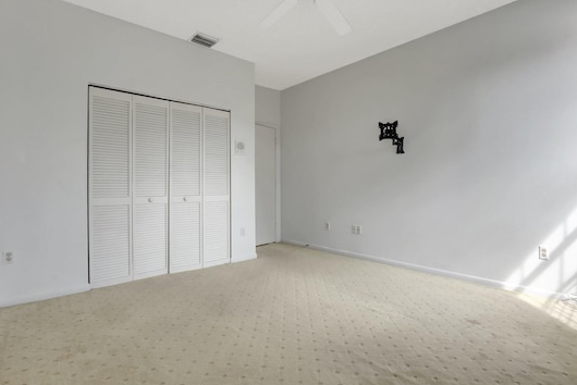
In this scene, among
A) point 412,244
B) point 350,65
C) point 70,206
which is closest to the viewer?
point 70,206

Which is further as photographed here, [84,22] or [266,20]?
[84,22]

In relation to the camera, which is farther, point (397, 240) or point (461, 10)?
point (397, 240)

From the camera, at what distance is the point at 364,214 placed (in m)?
4.14

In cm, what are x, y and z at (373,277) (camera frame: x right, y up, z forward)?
(96, -95, 336)

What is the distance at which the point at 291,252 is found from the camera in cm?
463

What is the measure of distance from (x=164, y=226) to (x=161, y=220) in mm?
85

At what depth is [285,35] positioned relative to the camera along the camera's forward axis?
344 cm

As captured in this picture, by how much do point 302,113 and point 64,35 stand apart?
3.10 meters

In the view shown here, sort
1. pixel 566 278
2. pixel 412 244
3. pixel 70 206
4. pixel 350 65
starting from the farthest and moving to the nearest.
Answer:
pixel 350 65 > pixel 412 244 > pixel 70 206 > pixel 566 278

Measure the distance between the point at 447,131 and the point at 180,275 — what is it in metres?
3.41

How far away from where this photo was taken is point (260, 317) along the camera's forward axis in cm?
243

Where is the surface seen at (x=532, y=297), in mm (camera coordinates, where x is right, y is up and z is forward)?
(2234, -959, 2634)

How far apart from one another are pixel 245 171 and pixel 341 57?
202 cm

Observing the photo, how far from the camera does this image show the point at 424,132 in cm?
344

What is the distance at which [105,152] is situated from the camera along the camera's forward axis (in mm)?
3206

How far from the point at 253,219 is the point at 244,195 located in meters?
0.37

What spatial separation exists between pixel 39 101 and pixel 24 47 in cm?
46

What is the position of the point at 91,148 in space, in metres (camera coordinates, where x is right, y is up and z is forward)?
(-1.90, 0.43, 3.13)

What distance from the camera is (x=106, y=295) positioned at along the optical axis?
9.75ft

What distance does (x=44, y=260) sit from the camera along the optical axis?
2885 millimetres

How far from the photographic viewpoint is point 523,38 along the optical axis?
104 inches
